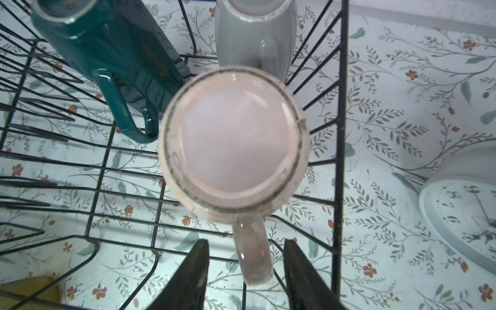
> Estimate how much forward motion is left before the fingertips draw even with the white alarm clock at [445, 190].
That'd be 8.1 cm.
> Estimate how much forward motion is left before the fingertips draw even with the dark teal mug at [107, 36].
That'd be 8.3 cm.
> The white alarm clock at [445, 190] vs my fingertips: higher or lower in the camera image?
The white alarm clock at [445, 190] is higher in the camera image.
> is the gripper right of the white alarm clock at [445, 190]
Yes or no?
no
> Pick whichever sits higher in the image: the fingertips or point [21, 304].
The fingertips are higher in the image.
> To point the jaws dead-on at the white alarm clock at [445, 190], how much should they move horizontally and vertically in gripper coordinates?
It's 20.2 cm to the right and 2.4 cm down in the gripper's frame.
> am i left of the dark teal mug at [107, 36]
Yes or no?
no
